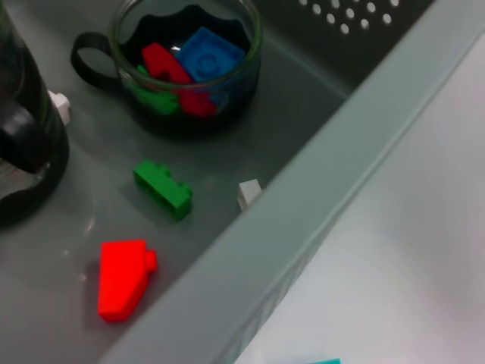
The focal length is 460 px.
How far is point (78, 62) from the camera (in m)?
0.232
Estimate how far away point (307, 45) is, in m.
0.261
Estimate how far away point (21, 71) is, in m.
0.169
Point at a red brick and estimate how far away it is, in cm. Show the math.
Location: (121, 276)
Edges: (124, 320), (129, 239)
Size in the image = sqrt((129 - 124)^2 + (320 - 239)^2) = 81 px
Real size ≈ 3.3 cm
Distance from the camera = focal length * real size / size in the image = 460 * 3.3 / 81 = 18.7 cm
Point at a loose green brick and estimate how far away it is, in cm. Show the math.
Location: (164, 189)
Edges: (139, 164), (190, 209)
Size in the image = sqrt((190 - 139)^2 + (209 - 164)^2) = 68 px
Real size ≈ 3.2 cm
Distance from the camera = focal length * real size / size in the image = 460 * 3.2 / 68 = 21.6 cm
